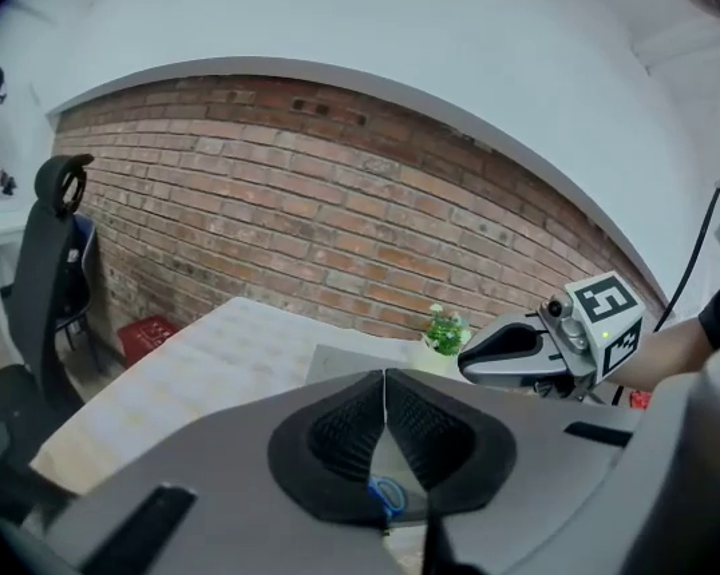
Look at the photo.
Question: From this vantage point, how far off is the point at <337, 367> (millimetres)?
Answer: 414 millimetres

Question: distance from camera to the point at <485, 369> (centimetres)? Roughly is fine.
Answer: 17 centimetres

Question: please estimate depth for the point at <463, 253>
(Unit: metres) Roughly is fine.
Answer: 0.57 metres

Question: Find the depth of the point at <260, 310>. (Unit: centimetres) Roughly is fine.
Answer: 59 centimetres

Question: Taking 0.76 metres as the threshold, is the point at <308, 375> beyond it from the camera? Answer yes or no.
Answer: no

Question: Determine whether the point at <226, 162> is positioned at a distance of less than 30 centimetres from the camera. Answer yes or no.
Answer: no

